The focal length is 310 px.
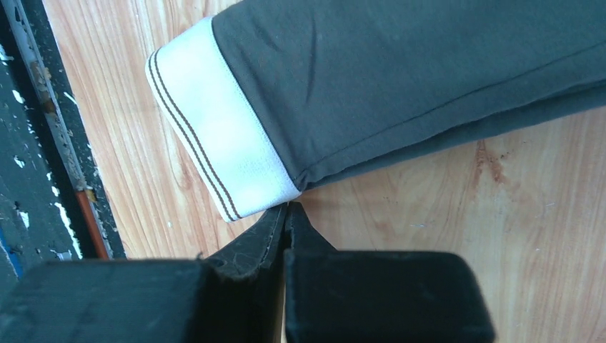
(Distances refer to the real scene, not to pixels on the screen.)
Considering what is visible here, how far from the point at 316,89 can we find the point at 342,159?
28mm

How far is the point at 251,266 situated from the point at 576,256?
0.473 ft

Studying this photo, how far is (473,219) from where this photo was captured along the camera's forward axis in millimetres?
136

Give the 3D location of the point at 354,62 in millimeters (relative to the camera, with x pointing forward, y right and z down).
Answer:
(109, 19, -38)

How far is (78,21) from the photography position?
0.149m

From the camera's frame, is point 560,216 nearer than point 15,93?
Yes

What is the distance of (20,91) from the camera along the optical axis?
0.571ft

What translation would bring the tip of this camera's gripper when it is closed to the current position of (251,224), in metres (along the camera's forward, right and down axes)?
(0.016, -0.020, 0.012)

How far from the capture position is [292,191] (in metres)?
0.121

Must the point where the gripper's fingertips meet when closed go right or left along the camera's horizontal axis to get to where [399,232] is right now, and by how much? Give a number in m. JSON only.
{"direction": "right", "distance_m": 0.054}

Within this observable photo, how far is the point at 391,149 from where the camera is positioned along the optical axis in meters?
0.114

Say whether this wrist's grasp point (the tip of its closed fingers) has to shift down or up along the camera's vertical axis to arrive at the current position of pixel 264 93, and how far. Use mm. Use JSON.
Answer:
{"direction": "up", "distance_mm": 47}

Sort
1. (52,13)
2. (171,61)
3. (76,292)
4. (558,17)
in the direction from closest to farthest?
(76,292), (558,17), (171,61), (52,13)

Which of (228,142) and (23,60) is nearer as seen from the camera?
(228,142)

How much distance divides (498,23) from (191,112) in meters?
0.111

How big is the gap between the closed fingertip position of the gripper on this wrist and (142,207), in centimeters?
9.1

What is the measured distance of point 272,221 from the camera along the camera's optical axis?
113mm

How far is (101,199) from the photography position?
0.213 metres

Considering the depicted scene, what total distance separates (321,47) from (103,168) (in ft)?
0.474

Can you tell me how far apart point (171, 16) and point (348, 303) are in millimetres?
149

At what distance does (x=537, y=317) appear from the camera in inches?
5.69

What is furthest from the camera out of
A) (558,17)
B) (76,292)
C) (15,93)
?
(15,93)

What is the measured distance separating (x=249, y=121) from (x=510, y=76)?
9.1 cm

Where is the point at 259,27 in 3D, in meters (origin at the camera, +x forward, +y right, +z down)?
(0.111, -0.015, -0.052)

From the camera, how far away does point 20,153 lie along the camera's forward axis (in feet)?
0.619

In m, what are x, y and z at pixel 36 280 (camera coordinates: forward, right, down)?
(0.033, -0.028, 0.012)
